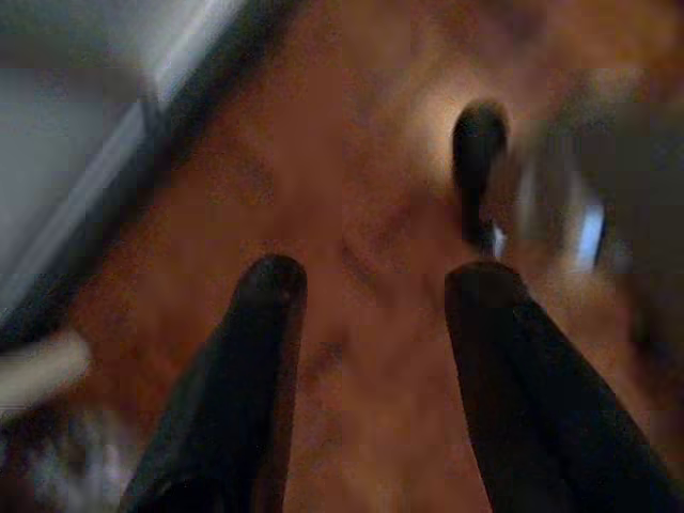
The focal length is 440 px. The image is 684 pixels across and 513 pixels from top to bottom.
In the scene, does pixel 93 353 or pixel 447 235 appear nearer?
pixel 447 235

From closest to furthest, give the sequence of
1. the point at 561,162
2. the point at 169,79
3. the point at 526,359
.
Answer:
the point at 526,359
the point at 561,162
the point at 169,79

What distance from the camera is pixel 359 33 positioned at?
0.614m

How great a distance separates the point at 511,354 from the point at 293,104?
623 mm

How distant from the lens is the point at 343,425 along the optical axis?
2.233 feet

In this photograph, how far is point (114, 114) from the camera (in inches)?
22.83

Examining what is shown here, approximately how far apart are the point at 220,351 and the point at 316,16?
2.167 feet

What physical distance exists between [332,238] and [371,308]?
0.120m

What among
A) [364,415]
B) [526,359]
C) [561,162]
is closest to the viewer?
[526,359]

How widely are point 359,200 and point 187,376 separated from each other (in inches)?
23.03

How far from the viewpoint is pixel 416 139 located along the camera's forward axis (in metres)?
0.619

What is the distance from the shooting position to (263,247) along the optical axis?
2.175ft

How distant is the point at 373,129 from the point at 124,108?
346mm

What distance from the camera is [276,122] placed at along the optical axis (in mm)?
637

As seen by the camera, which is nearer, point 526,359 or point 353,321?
point 526,359

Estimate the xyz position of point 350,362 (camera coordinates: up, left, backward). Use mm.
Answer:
(-160, -4, -667)

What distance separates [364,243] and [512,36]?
35.4 centimetres

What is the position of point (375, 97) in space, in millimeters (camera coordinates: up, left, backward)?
(233, -41, -621)

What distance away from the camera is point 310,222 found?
2.128 ft

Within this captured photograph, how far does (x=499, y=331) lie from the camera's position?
7.1 cm

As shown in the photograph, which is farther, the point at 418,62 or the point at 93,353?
the point at 93,353

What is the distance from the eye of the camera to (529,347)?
2.60 inches

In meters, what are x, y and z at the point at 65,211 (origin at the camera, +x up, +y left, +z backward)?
(0.072, 0.418, -0.631)
